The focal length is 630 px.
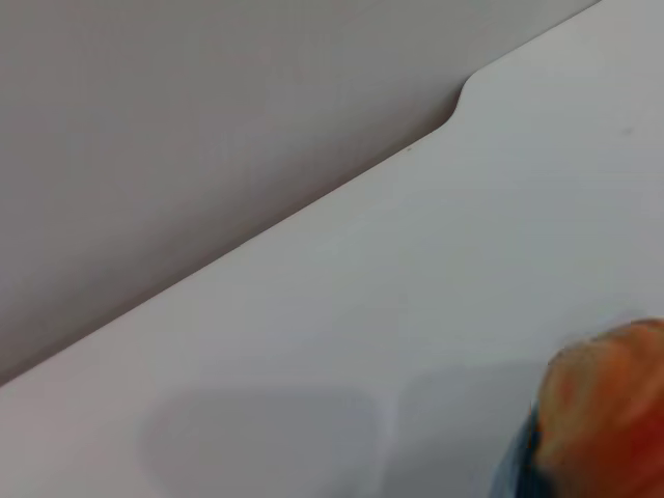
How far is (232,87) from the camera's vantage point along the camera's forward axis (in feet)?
0.983

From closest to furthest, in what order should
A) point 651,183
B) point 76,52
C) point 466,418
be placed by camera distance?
point 76,52
point 466,418
point 651,183

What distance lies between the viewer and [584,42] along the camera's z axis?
18.10 inches

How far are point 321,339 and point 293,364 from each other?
0.019 metres

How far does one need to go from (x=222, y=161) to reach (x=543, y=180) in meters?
0.192

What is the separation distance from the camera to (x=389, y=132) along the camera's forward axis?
412 mm

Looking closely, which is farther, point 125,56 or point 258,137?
point 258,137

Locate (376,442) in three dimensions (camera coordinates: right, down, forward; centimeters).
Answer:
(2.3, 8.6, 28.6)

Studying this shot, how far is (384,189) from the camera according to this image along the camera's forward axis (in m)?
0.377

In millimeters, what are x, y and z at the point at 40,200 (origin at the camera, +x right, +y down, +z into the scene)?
(-121, -22, 272)

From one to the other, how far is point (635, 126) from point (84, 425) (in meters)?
0.368

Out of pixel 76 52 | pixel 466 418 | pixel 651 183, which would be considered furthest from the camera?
pixel 651 183

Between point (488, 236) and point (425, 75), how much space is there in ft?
0.371

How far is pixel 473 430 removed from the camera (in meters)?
0.290

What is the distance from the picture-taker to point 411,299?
332mm

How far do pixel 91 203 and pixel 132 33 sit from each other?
0.273 feet

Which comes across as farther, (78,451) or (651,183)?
(651,183)

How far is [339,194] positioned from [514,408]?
15.5 centimetres

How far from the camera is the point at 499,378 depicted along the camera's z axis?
30.6cm

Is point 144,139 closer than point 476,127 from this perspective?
Yes

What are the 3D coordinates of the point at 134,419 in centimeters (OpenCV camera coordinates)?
(-8.7, 7.7, 29.2)

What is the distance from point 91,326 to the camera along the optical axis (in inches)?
13.77

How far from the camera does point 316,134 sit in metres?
0.365
